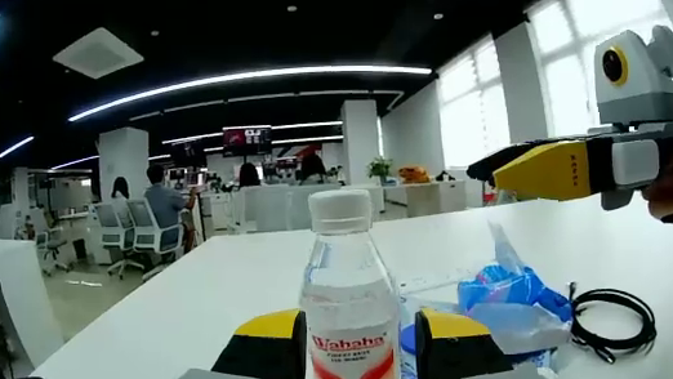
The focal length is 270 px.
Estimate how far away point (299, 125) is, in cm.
565.4
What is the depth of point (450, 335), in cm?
8.7
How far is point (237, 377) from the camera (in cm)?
5.5
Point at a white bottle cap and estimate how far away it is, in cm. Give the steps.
Position in the image: (342, 210)
Opposite edges: (310, 210), (370, 210)
Size in pixels = 370 − 310 = 60 px
Actual size ≈ 3.1 cm
Depth = focal length × actual size / size in pixels = 270 × 3.1 / 60 = 13.9 cm
